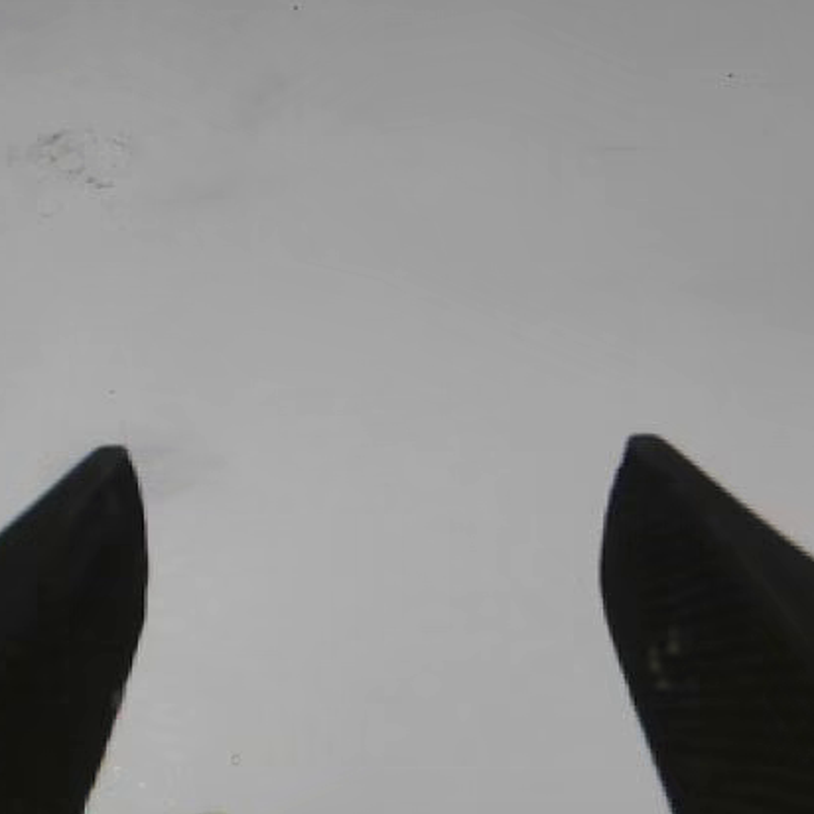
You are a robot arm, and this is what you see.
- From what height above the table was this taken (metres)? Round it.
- Approximately 0.33 m
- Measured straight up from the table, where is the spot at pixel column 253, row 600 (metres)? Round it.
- Approximately 0.00 m
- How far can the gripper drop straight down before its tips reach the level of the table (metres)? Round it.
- Approximately 0.22 m
